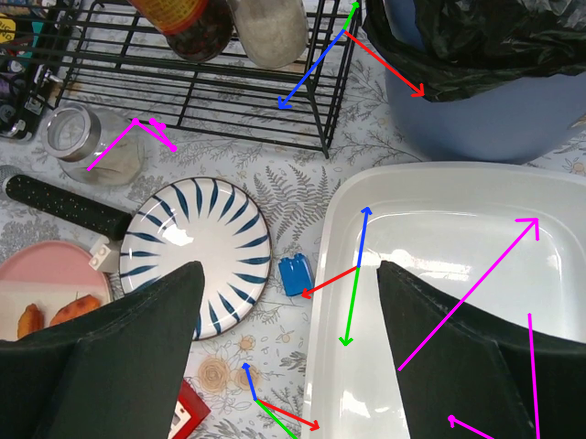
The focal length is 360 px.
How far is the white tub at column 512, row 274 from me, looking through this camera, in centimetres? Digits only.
38.3

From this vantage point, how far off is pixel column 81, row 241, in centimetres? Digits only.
49.8

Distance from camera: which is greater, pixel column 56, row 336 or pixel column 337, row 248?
pixel column 337, row 248

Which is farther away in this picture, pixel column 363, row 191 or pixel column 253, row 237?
pixel column 253, row 237

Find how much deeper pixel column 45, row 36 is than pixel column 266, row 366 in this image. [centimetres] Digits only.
12.3

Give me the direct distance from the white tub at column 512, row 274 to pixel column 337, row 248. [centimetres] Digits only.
19.1

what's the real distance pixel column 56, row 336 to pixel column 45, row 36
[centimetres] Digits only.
64.6

